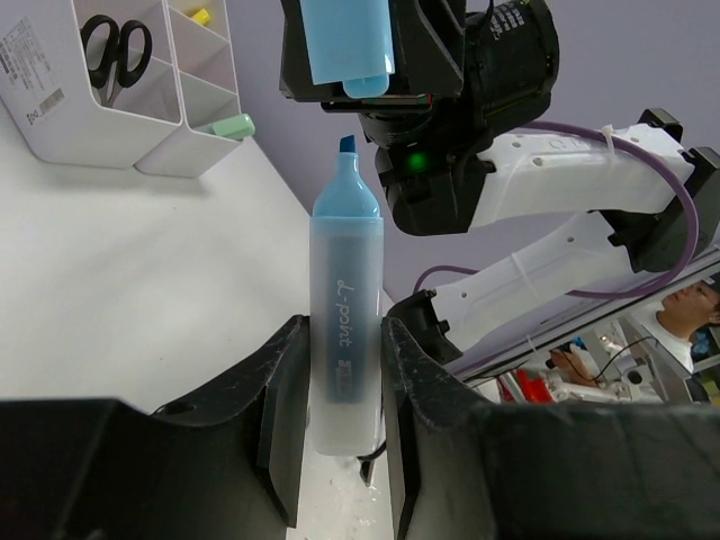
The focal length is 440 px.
gripper aperture needed for the blue-capped bottle at x=345, y=222? Measure in centimeters. 2.2 centimetres
What's your best estimate of how long the blue-capped bottle at x=345, y=222 is? Measure in centimeters. 10.3 centimetres
Guess how far the blue-capped bottle at x=345, y=222 is from the lens. Measure in centimeters. 13.4 centimetres
